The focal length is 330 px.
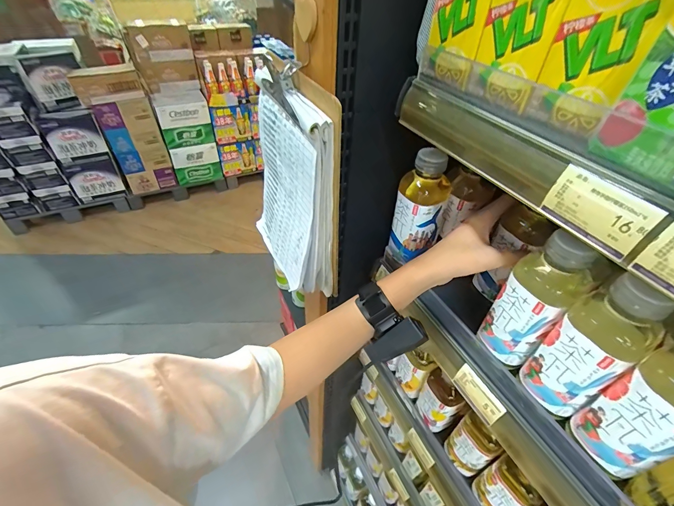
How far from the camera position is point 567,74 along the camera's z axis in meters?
0.245

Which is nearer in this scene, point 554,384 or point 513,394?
point 554,384

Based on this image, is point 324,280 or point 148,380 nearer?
point 148,380

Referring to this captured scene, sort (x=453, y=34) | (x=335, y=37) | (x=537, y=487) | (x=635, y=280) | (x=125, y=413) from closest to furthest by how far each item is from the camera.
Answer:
(x=125, y=413) → (x=635, y=280) → (x=453, y=34) → (x=335, y=37) → (x=537, y=487)

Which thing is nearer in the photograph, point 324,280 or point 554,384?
point 554,384

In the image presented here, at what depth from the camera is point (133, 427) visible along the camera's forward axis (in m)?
0.218

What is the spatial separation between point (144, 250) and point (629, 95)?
283.3 centimetres

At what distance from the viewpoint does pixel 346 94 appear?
1.292 ft

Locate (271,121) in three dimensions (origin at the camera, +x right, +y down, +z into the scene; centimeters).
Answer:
(-9.1, -18.2, 45.4)

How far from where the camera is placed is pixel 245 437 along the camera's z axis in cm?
37.0

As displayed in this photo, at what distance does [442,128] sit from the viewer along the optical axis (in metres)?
0.372

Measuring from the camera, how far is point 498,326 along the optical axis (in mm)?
381

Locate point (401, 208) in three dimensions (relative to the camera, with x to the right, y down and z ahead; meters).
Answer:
(0.092, -0.064, 0.469)

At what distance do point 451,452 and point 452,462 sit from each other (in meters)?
0.017

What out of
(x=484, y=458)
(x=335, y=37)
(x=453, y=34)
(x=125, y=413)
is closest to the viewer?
(x=125, y=413)

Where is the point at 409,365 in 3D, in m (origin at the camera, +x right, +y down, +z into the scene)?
(0.127, 0.197, 0.571)

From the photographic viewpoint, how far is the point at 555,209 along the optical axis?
24.9 cm

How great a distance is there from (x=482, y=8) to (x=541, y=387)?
0.373 meters

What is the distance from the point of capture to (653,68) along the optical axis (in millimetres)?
196

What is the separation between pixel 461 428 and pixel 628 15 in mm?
511

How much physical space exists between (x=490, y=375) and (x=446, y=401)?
14.3cm

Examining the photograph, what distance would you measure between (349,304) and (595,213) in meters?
0.266

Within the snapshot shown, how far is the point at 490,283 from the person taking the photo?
45.3cm
